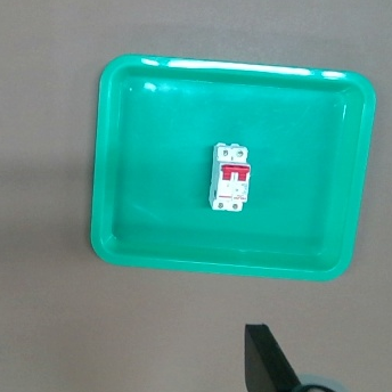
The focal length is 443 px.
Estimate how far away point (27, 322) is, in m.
0.608
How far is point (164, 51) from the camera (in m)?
0.547
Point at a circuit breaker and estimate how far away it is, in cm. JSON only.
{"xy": [230, 177], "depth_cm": 50.0}
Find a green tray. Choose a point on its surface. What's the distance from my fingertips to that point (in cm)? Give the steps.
Where the fingertips would meet: at (115, 333), depth ≈ 16.4 cm
Green tray: at (113, 171), depth ≈ 56.4 cm
Forward = object depth − fingertip depth = 56.4 − 16.4 = 40.0 cm
Right of the fingertips ≈ -2.8 cm
Down from the fingertips ≈ -6.1 cm
Straight-line distance = √(forward² + right² + down²) = √(40.0² + (-2.8)² + (-6.1)²) = 40.6 cm
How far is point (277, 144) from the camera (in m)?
0.561
